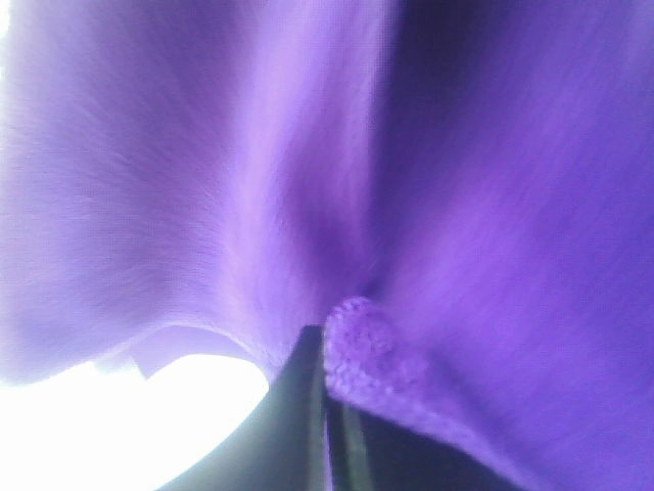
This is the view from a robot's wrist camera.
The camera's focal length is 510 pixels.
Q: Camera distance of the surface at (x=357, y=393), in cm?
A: 8.7 cm
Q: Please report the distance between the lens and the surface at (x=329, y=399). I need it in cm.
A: 9.7 cm
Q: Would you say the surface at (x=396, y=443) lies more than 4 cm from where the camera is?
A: yes
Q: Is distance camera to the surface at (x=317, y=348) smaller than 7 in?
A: yes
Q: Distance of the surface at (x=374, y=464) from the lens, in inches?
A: 2.6 in
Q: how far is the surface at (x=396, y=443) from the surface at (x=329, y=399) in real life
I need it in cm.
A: 2.8 cm
